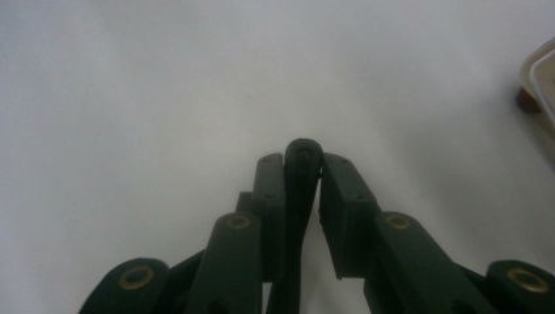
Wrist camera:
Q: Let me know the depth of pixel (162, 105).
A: 13.7 cm
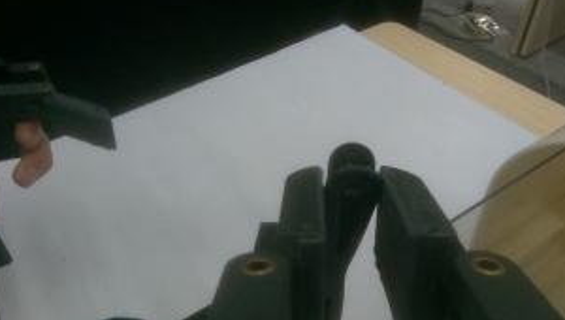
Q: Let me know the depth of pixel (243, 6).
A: 102.0 cm
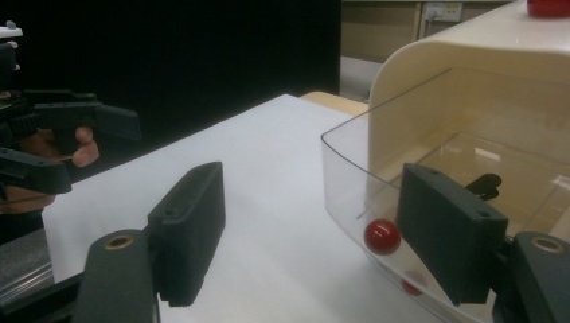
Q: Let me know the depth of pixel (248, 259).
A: 30.9 cm
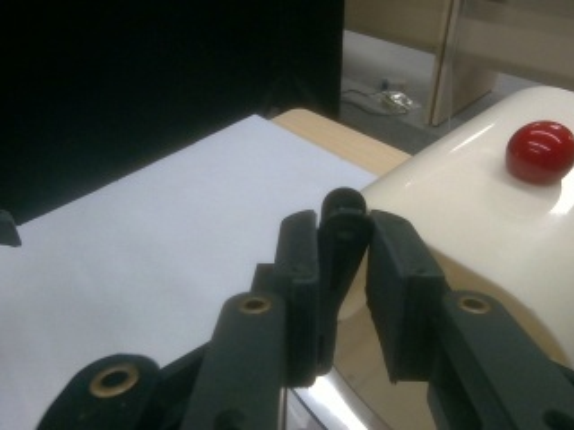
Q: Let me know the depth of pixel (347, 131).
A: 63.1 cm
